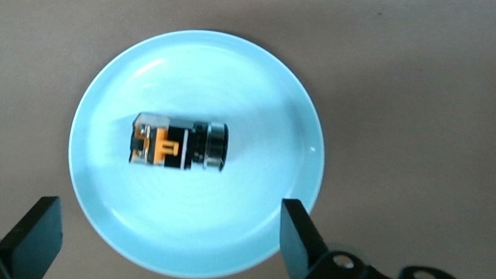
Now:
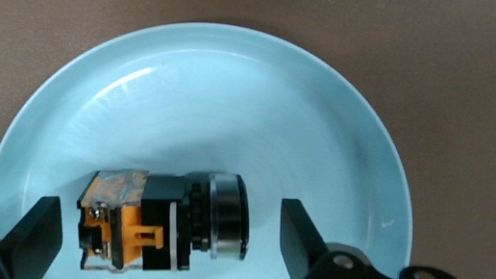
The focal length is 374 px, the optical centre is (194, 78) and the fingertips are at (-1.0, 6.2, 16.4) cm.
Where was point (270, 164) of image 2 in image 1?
[245, 122]
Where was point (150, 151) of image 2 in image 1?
[173, 104]
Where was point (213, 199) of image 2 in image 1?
[209, 135]
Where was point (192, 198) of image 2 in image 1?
[197, 131]
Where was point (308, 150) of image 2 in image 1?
[269, 116]
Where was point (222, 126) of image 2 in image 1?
[219, 95]
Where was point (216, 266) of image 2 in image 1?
[205, 173]
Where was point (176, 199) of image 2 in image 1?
[189, 128]
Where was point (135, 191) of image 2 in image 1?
[164, 122]
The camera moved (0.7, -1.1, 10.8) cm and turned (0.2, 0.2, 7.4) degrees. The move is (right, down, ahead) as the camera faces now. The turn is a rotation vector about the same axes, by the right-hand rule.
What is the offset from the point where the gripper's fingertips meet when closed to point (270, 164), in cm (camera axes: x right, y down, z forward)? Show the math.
Same point in image 1: (245, 122)
Lens distortion: small
Without the rotation = (245, 122) rotated by (-0.2, -0.2, -7.4) degrees = (249, 116)
Parallax in y = 116 - 164 = -48 px
Pixels from centre = 116 - 78 = 38 px
Depth = (focal length * move down - pixels from centre * move ahead) / parallax = (374 * (-1.1) - 38 * 10.8) / (-48) = (-411.4 - 410.4) / (-48) = -821.8 / (-48) = 17.1 cm
Right of the camera = (x - centre x) * depth / focal length = (270 - 194) * 17.1 / 374 = 3.5 cm
Down from the camera = (y - centre y) * depth / focal length = (164 - 78) * 17.1 / 374 = 3.9 cm
Offset = (right, down, depth) - fingertips = (3.5, 3.9, 17.1) - (-1.0, 6.2, 16.4) = (4.5, -2.3, 0.7) cm
Between the fingers? no
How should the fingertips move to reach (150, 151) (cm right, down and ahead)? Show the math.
Same point in image 1: (173, 104)
Lens distortion: small
Without the rotation = (173, 104) rotated by (-0.2, -0.2, -7.4) degrees = (175, 108)
Parallax in y = 108 - 151 = -43 px
Pixels from centre = 108 - 78 = 30 px
Depth = (focal length * move down - pixels from centre * move ahead) / parallax = (374 * (-1.1) - 30 * 10.8) / (-43) = (-411.4 - 324) / (-43) = -735.4 / (-43) = 17.1 cm
Right of the camera = (x - centre x) * depth / focal length = (150 - 194) * 17.1 / 374 = -2.0 cm
Down from the camera = (y - centre y) * depth / focal length = (151 - 78) * 17.1 / 374 = 3.3 cm
Offset = (right, down, depth) - fingertips = (-2.0, 3.3, 17.1) - (-1.0, 6.2, 16.4) = (-1.0, -2.9, 0.7) cm
Between the fingers? no
